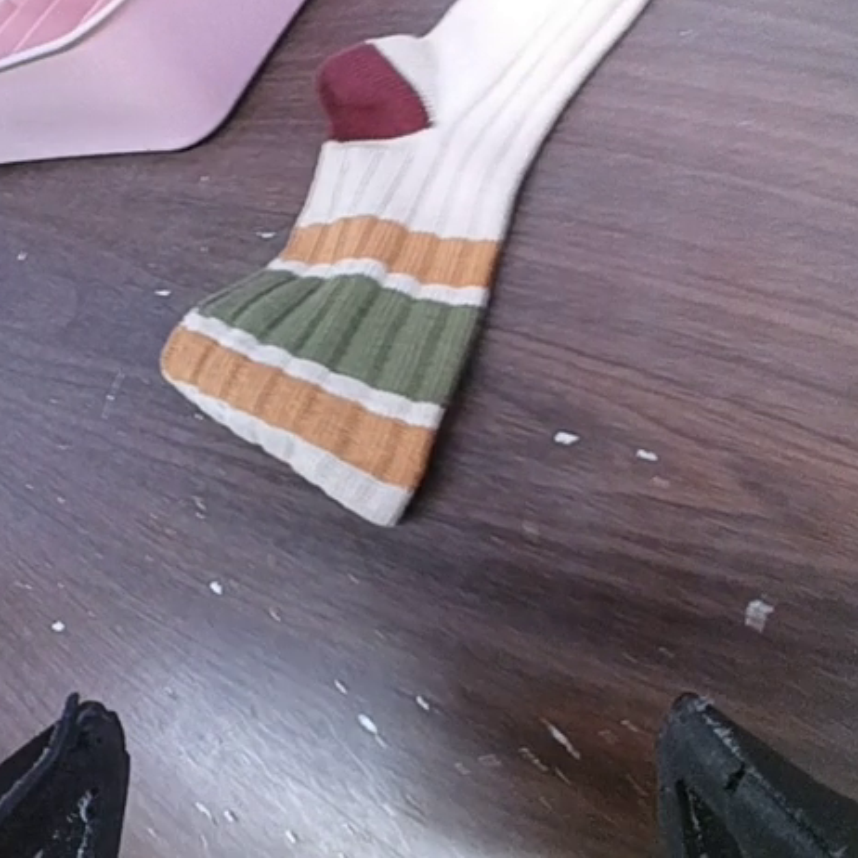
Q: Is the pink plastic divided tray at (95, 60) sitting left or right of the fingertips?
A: left
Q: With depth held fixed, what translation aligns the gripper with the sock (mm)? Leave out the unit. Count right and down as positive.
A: [-17, -30]
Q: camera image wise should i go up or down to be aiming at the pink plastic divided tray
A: up
